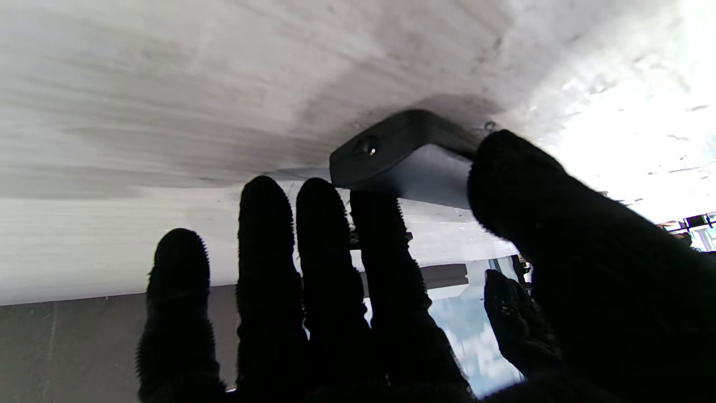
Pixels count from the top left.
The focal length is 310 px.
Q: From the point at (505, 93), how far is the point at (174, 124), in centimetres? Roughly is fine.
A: Approximately 9 centimeters.
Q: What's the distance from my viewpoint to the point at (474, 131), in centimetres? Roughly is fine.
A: Somewhere near 10 centimeters.
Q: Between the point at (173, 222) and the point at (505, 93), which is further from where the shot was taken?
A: It's the point at (173, 222).
